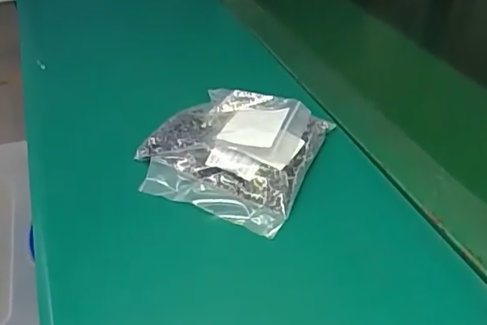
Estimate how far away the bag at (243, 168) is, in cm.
48.1
